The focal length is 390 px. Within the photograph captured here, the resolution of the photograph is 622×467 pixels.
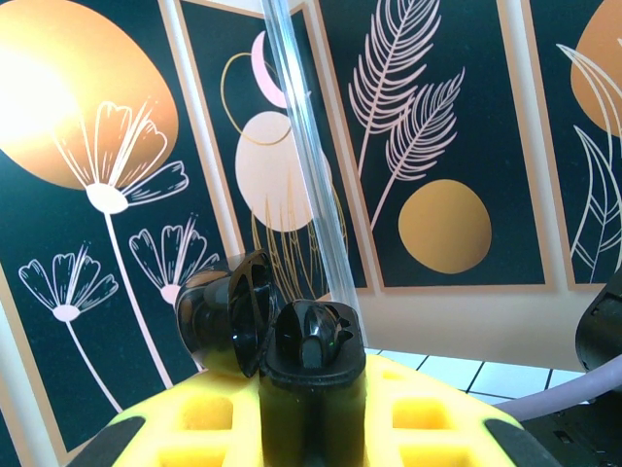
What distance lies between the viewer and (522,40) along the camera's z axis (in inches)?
22.48

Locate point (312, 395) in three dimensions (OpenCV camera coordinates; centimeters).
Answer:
(0.1, 2.5, 6.0)

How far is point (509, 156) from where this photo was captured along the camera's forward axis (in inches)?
24.50

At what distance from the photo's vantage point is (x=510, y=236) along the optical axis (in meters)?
0.653

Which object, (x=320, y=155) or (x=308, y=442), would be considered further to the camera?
(x=320, y=155)

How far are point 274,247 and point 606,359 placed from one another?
2.059 ft

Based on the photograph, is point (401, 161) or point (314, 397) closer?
point (314, 397)

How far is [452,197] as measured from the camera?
69.8 cm

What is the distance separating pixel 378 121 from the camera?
75.0 centimetres

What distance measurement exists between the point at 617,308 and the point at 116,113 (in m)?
0.609

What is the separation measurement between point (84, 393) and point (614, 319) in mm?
558

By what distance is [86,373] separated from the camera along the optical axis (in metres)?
0.495

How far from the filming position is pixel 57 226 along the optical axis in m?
0.488

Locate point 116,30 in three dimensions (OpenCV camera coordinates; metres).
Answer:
(-0.289, -0.307, 0.570)

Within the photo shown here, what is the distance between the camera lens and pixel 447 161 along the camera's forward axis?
2.252 ft

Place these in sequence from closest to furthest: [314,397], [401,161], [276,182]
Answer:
[314,397]
[401,161]
[276,182]

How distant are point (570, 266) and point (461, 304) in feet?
0.644

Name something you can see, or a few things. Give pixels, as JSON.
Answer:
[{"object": "black charging case", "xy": [311, 365]}]
